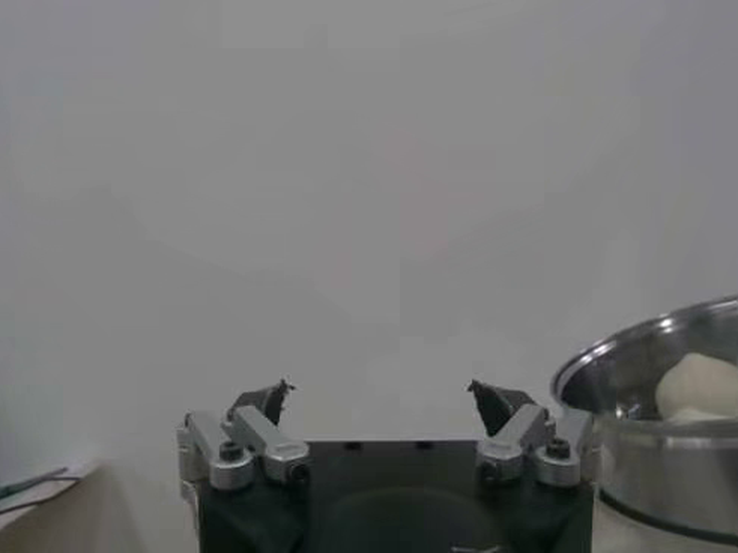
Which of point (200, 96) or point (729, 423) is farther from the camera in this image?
point (200, 96)

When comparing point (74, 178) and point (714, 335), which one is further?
point (74, 178)

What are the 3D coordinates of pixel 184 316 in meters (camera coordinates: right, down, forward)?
(-0.274, 0.059, 0.723)

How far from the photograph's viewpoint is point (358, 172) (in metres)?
0.687

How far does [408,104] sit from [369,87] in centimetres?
5.9

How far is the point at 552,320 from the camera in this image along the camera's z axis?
67.1cm

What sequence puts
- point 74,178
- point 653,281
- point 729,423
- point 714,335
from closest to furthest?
point 729,423 < point 714,335 < point 653,281 < point 74,178

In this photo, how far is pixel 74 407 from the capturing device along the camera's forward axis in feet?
2.449

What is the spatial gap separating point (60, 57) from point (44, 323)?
1.337 ft

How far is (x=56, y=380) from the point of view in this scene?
750mm

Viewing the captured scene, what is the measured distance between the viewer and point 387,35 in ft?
2.221

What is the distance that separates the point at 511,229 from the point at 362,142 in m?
0.235

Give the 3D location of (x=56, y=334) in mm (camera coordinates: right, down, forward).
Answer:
(-486, 90, 748)

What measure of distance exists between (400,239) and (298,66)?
28.3cm

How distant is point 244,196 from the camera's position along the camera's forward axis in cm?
70.6

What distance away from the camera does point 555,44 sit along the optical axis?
2.151 feet

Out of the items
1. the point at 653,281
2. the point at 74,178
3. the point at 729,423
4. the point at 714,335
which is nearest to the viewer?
the point at 729,423

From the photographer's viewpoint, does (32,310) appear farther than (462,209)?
Yes

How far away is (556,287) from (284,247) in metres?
0.377

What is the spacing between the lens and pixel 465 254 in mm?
676

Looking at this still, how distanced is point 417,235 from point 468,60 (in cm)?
24.3

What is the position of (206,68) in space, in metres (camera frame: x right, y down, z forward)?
(-0.235, -0.301, 0.706)

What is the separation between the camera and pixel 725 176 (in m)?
0.650
